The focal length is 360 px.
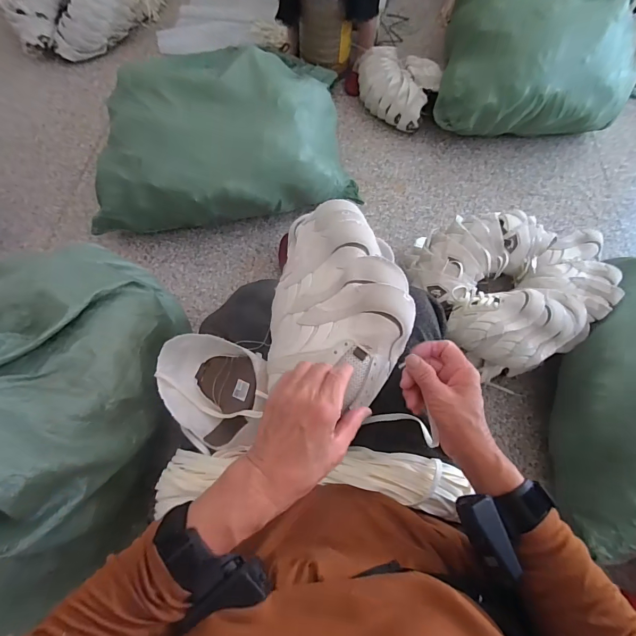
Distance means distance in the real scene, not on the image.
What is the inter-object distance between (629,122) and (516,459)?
4.440 ft

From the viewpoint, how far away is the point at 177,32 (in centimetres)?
138.1

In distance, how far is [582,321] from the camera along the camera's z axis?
0.736m

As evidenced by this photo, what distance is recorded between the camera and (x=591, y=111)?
110.4 cm

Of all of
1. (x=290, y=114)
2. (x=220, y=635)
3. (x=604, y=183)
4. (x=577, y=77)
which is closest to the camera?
(x=220, y=635)

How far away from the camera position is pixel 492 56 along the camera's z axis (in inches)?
41.12

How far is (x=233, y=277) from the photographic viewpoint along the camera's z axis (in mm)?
1055

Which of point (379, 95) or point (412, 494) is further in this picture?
point (379, 95)

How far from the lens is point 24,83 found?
4.432ft

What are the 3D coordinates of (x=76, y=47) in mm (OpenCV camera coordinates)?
(-875, -984, 1301)

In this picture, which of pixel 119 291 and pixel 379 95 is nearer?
pixel 119 291

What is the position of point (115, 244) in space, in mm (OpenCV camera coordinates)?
(-620, -224, 1095)

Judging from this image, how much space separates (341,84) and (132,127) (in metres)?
0.854

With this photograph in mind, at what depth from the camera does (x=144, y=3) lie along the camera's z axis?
142.0 cm

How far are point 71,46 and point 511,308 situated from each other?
67.12 inches

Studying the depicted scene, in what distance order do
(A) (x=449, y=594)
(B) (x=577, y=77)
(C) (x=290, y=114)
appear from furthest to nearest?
(B) (x=577, y=77) → (C) (x=290, y=114) → (A) (x=449, y=594)

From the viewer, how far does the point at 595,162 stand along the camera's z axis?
4.130ft

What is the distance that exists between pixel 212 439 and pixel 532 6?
132.5cm

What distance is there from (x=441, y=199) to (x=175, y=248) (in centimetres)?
87.3

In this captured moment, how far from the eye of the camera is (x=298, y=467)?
29.8cm

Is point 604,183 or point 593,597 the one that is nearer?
point 593,597

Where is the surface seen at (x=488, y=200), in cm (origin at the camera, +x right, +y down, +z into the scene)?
(56.5, -38.9, 118.8)

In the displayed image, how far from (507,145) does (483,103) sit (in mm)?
249
